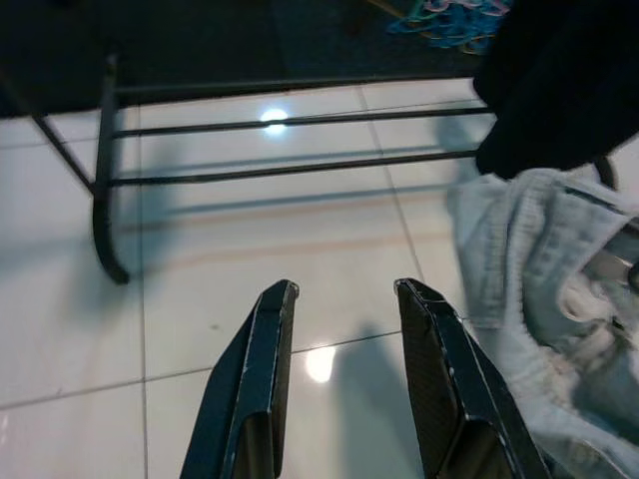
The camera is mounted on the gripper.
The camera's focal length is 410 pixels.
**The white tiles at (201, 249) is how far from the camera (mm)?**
819 millimetres

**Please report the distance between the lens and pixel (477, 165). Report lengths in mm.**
829 millimetres

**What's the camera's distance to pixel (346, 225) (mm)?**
871 millimetres

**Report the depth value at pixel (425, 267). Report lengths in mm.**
852 millimetres

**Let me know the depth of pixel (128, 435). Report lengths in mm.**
676 millimetres

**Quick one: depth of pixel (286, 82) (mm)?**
855 millimetres

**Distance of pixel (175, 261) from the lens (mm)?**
806 millimetres

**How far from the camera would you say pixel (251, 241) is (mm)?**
833 millimetres

